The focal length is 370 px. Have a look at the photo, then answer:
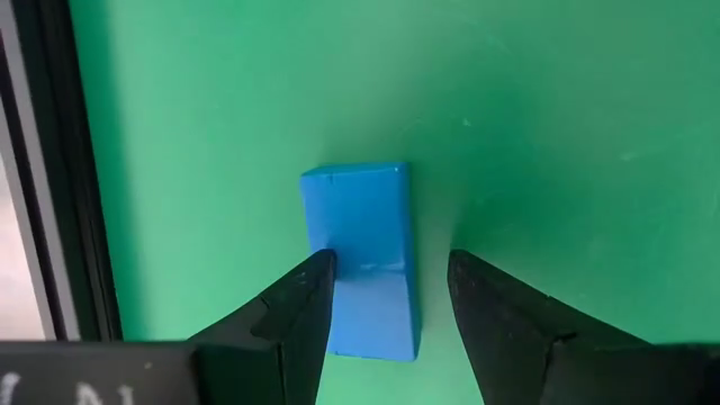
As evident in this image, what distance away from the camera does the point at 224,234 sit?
12.9cm

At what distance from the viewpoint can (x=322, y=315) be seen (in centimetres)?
8.4

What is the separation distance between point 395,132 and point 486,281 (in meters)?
0.05

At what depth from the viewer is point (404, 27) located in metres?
0.09

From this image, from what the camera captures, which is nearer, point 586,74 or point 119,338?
point 586,74

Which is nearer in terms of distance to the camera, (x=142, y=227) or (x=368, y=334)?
(x=368, y=334)

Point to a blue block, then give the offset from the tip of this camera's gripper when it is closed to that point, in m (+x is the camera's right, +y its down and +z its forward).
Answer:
[353,225], offset (-0.013, -0.014, -0.006)

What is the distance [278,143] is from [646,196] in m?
0.10

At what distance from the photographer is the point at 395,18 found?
0.309 ft

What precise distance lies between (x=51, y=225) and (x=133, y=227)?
0.088ft

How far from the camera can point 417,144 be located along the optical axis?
102 millimetres

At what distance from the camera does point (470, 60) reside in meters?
0.09

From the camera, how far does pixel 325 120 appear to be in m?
0.11

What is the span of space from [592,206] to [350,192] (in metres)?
0.06

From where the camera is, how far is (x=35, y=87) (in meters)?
0.12

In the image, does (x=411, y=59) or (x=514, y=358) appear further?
(x=411, y=59)

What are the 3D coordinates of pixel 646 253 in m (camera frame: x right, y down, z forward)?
(0.074, 0.012, 0.094)

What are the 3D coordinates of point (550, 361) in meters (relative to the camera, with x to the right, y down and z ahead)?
(0.032, 0.026, 0.061)
